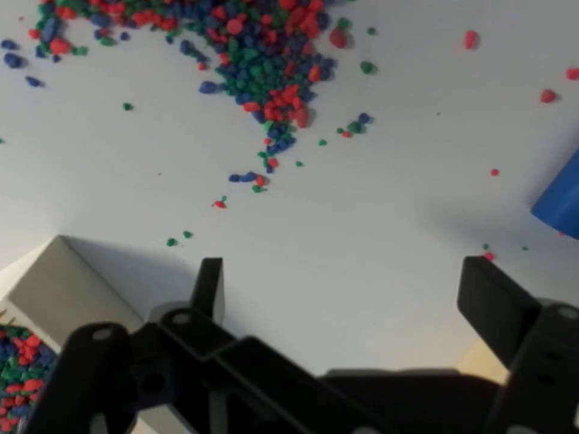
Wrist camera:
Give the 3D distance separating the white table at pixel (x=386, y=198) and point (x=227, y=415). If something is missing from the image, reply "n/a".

About 7.3 inches apart.

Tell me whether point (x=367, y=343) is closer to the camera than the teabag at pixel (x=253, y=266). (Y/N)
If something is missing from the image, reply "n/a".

n/a

